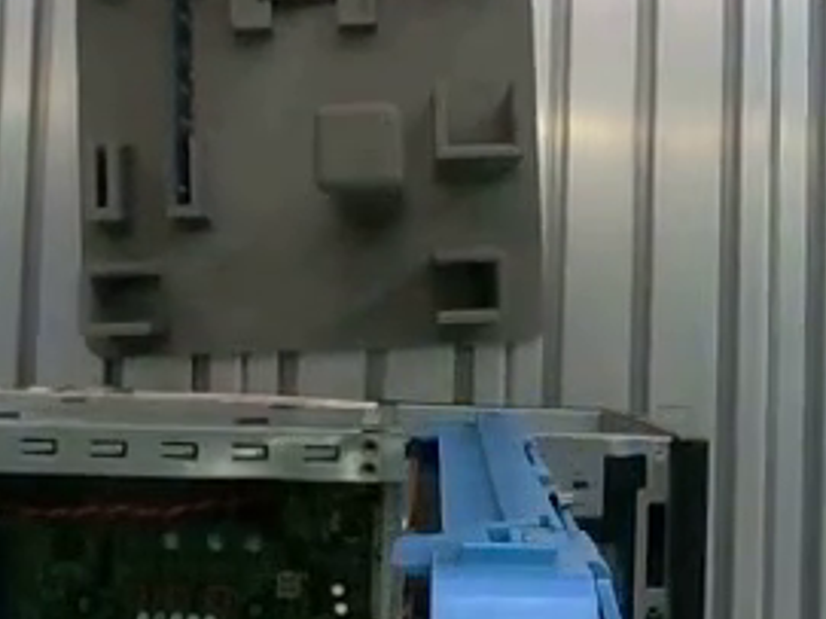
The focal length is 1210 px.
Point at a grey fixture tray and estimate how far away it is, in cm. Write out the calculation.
Location: (309, 47)
Opposite edges: (79, 119), (533, 102)
Size in pixels = √((533 − 79)² + (119 − 102)²) = 454 px
Actual size ≈ 20.5 cm
Depth = focal length × actual size / size in pixels = 1210 × 20.5 / 454 = 54.6 cm
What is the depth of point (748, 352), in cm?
55.2
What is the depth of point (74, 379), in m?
0.551
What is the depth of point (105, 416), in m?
0.408
